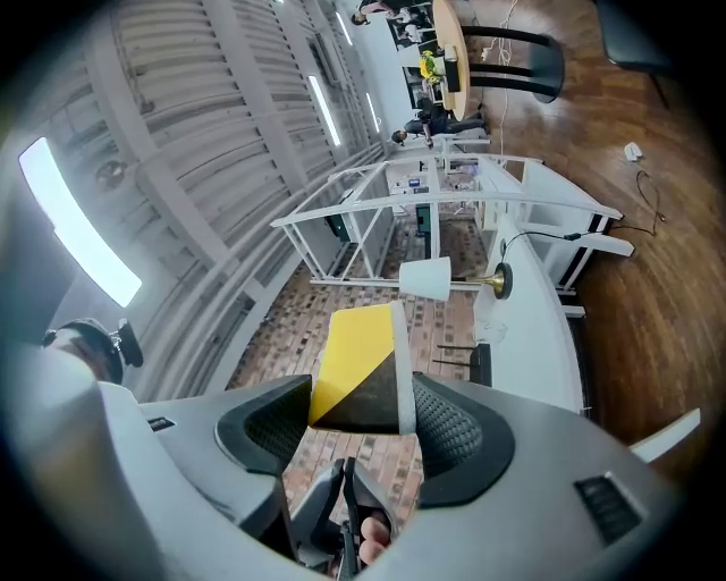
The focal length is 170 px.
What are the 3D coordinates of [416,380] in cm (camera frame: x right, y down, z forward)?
(3.2, 5.3, 9.4)

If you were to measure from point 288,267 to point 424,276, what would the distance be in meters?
1.93

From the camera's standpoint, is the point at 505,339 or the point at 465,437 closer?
the point at 465,437

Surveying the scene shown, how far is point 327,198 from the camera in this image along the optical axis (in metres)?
1.57

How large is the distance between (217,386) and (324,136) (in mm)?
5051

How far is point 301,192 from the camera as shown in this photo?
229.0 centimetres

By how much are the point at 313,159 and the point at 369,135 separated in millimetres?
2567

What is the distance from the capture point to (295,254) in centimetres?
228.7

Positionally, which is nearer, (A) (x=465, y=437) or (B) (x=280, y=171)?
(A) (x=465, y=437)

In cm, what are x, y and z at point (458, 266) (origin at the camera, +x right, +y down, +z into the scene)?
(84.0, -23.1, 138.2)

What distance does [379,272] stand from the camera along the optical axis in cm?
150.7

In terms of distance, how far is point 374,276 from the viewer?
4.815 feet

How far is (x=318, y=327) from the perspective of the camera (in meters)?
1.39

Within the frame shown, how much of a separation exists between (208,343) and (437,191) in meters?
2.71

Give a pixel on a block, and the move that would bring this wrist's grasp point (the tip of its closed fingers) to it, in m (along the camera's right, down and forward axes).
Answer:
(357, 363), offset (0.004, -0.006, 0.001)

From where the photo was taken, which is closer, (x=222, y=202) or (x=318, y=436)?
(x=318, y=436)

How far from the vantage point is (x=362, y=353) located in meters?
0.11

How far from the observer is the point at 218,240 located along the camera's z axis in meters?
1.39
